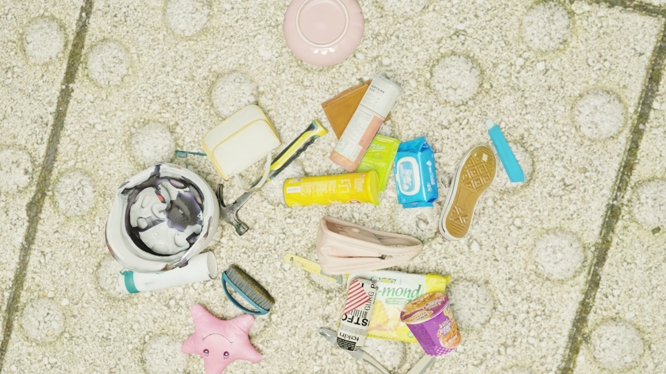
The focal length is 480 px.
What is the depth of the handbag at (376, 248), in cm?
104.2
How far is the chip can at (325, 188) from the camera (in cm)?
106.5
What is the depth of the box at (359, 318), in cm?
103.6
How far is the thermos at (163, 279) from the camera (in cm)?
113.1
